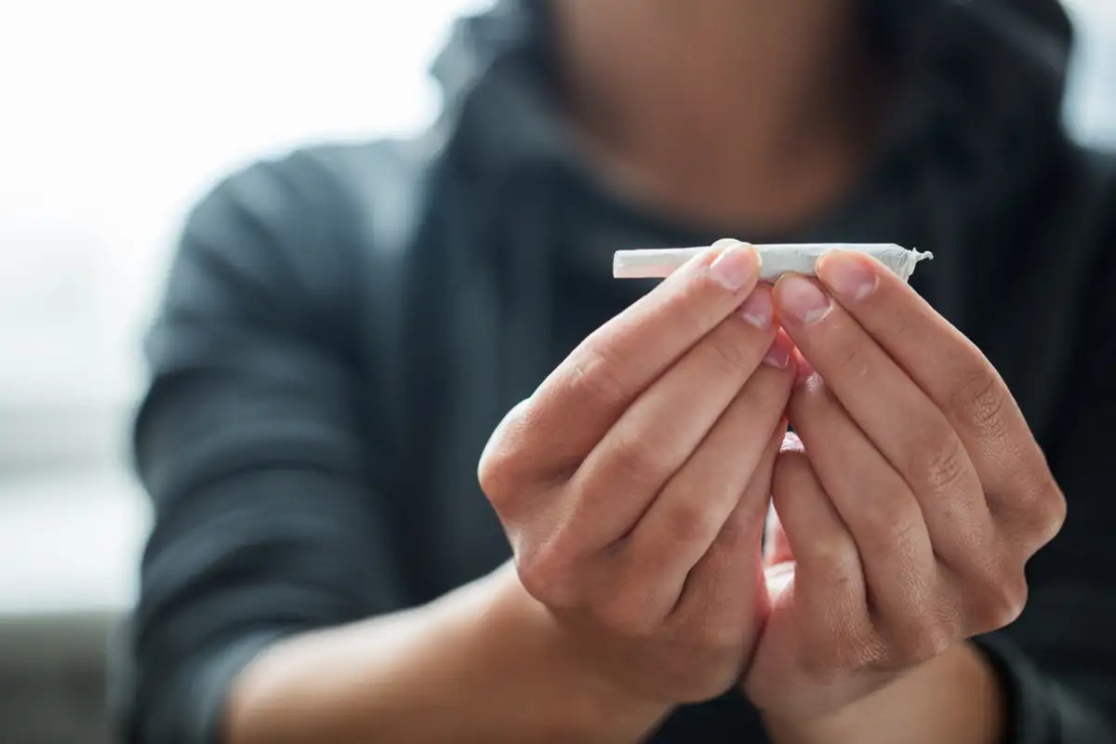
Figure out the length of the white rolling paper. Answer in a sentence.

Based on the photo, the length of the white rolling paper is estimated at 8.2 cm.

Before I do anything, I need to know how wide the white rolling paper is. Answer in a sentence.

For the white rolling paper, the width is 0.9 cm.

